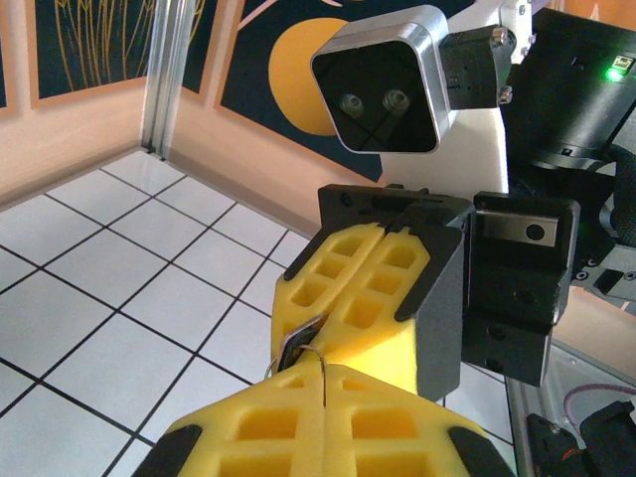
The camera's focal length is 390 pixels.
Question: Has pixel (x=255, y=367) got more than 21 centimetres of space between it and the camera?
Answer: Yes.

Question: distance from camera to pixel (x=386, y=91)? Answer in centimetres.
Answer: It's 12.9 centimetres away.

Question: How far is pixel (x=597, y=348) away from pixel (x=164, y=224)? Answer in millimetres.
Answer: roughly 770 millimetres

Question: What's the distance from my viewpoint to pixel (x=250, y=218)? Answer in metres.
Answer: About 0.656 metres.

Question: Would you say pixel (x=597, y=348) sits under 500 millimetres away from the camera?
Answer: No.

